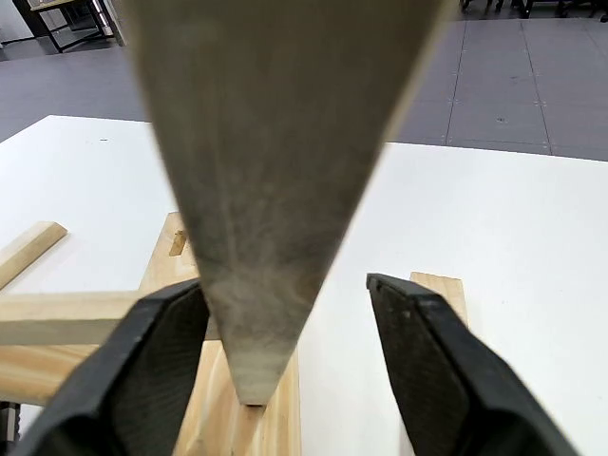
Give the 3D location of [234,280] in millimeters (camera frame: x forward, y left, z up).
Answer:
(63, 14, -6)

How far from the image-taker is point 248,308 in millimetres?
72

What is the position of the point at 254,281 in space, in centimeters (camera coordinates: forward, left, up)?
(6.4, 1.0, -0.6)

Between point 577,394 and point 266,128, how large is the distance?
227 mm

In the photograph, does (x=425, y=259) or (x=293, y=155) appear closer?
(x=293, y=155)

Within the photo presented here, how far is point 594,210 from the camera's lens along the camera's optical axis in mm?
232

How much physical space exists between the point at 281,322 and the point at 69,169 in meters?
0.499

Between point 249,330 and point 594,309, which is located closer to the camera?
point 249,330

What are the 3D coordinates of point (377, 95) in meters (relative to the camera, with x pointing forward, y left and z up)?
(0.035, -0.010, 0.019)

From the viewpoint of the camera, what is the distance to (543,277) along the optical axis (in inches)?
8.14

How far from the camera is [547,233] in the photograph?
227mm

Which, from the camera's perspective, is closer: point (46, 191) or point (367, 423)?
point (367, 423)

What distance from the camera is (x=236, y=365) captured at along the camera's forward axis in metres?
0.106

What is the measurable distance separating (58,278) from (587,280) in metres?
0.452

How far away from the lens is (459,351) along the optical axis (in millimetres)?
58

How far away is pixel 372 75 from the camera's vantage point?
3.4cm

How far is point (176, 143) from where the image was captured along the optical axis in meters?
0.040

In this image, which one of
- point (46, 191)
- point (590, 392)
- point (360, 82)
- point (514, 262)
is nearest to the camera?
point (360, 82)

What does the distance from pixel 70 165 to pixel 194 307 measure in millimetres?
488

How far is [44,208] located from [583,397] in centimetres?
55.4

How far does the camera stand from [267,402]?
166 millimetres

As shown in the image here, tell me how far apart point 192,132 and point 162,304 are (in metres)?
0.046

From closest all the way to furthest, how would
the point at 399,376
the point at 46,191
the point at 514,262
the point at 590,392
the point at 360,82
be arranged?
the point at 360,82 < the point at 399,376 < the point at 590,392 < the point at 514,262 < the point at 46,191
